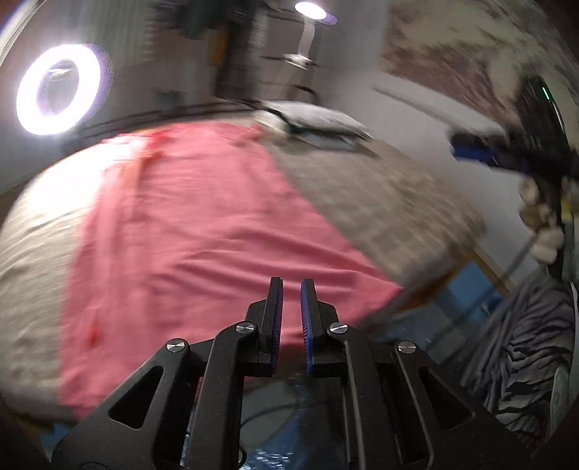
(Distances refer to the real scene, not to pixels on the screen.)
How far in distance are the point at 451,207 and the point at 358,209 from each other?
0.275 m

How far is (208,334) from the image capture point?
156 mm

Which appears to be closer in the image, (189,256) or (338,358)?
(338,358)

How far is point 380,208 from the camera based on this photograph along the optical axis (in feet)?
1.099

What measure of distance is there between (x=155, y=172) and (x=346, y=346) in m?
0.379

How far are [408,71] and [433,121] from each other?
0.343 m

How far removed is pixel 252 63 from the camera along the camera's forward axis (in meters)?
0.770

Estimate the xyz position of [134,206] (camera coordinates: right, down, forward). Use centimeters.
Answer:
(-21.8, -3.4, 25.3)

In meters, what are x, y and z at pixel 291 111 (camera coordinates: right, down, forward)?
(0.003, -0.311, 0.521)

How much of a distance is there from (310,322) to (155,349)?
5.64 inches

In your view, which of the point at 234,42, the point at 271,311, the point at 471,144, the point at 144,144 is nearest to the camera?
the point at 271,311

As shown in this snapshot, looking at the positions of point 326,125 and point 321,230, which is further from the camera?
point 326,125

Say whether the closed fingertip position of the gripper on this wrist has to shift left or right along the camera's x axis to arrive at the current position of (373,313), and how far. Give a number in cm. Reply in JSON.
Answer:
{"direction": "right", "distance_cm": 7.8}

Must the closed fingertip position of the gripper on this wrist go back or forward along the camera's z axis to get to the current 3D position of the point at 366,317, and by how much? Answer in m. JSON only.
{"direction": "forward", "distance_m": 0.055}

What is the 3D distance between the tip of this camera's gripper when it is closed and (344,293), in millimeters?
93

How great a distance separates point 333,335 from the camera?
0.074 meters

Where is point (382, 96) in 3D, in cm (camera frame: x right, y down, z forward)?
(57.8, -84.7, 113.8)

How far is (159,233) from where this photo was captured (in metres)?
0.227

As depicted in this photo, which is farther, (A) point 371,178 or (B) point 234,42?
(B) point 234,42

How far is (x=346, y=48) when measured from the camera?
1209 mm

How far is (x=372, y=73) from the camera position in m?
1.122

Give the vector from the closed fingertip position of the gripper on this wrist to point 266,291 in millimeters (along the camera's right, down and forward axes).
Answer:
(-22, 20, 64)

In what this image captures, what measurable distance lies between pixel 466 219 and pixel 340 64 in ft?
5.099

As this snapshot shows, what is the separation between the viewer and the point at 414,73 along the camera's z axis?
875mm

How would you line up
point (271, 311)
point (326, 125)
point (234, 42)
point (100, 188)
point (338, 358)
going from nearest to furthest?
point (338, 358) → point (271, 311) → point (100, 188) → point (326, 125) → point (234, 42)

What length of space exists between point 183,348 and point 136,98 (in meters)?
1.630

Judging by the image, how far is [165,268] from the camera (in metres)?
0.194
